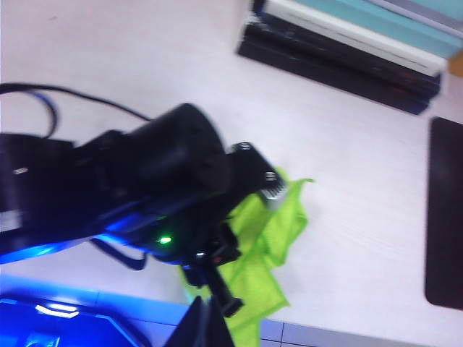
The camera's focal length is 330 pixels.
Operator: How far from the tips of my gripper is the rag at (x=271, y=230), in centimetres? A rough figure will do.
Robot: 27
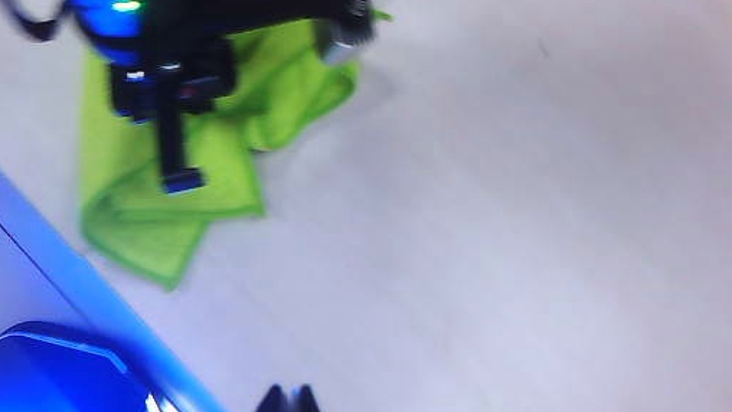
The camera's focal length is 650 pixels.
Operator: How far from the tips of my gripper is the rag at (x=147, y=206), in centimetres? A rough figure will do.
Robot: 28
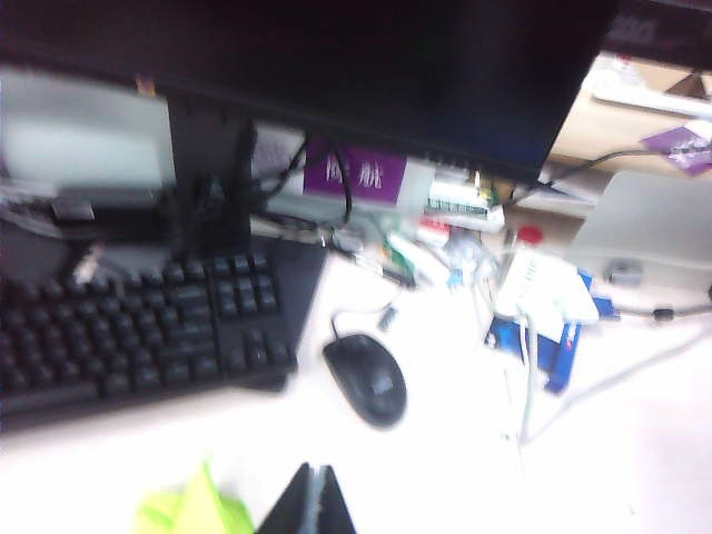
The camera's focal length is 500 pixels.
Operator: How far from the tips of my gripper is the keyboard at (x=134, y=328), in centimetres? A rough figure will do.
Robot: 42
